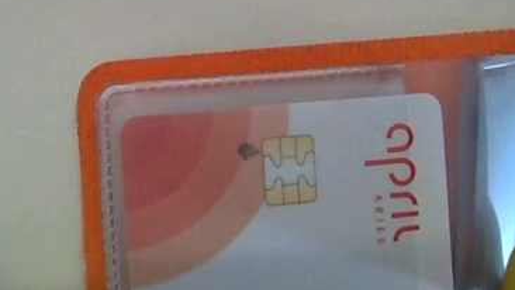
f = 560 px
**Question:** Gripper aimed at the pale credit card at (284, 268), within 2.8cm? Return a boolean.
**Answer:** True

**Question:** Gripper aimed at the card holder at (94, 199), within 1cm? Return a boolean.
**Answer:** False

